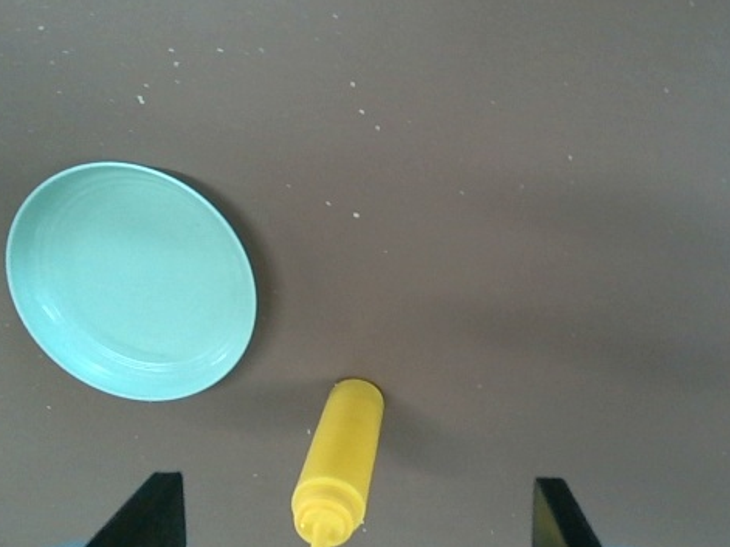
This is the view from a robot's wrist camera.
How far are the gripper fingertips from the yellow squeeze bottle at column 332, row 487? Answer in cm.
roughly 23.2 cm
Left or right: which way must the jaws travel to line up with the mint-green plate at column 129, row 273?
Left.
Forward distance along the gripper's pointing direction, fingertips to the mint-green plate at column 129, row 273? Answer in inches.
12.9 in more.
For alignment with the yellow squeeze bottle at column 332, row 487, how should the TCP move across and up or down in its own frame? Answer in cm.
It's 3.3 cm to the left and 10.2 cm down.
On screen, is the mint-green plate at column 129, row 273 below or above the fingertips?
In the photo, the mint-green plate at column 129, row 273 is above the fingertips.
